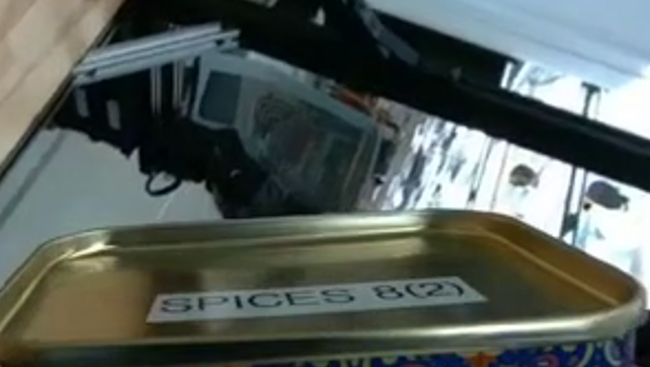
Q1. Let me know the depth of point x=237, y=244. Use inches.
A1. 3.9 inches

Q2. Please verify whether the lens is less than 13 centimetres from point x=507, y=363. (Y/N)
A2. Y

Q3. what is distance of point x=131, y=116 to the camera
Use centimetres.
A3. 78.0 centimetres

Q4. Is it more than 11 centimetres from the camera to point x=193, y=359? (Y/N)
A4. N

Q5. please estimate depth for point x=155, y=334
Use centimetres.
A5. 6.4 centimetres

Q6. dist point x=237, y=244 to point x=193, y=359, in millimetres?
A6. 38 millimetres

